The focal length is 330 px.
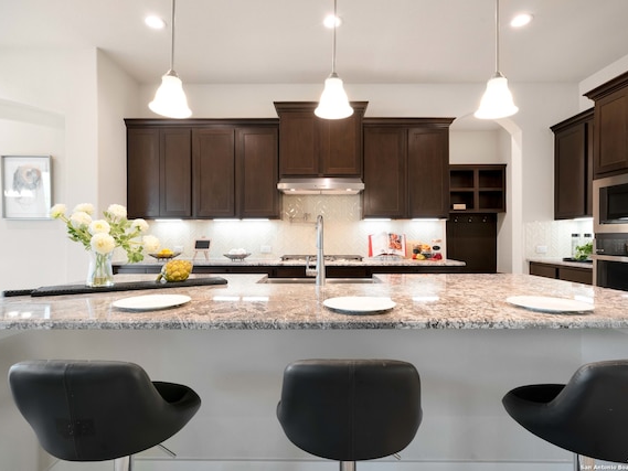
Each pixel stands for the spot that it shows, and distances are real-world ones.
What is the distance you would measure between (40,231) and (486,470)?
14.1ft

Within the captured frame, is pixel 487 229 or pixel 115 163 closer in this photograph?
pixel 115 163

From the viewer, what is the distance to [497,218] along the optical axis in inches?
215

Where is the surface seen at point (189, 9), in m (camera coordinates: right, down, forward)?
(-1.00, -1.81, 2.64)

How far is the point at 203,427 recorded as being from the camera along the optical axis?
1542 millimetres

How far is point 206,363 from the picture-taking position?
149 centimetres

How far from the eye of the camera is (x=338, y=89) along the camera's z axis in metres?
1.83

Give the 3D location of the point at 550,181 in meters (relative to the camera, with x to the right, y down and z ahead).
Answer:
(2.82, -0.64, 3.82)

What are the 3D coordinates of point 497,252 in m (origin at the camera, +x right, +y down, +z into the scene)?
(3.07, 0.28, 5.38)

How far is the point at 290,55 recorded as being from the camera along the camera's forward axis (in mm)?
3301

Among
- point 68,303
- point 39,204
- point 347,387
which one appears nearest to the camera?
point 347,387

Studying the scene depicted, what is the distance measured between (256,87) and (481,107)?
2900 mm

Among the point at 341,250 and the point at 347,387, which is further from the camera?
the point at 341,250

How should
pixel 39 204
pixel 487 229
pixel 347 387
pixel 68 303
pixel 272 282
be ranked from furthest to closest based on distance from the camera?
pixel 487 229 > pixel 39 204 > pixel 272 282 > pixel 68 303 > pixel 347 387

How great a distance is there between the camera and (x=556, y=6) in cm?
253

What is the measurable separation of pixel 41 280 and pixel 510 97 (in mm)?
4393

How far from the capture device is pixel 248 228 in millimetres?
3947

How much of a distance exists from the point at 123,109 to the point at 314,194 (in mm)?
2317

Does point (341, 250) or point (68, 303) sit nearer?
point (68, 303)

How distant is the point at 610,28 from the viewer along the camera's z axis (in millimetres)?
2784

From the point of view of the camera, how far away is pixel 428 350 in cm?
145

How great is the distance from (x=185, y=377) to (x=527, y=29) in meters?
3.72

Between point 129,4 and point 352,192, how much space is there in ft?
8.38
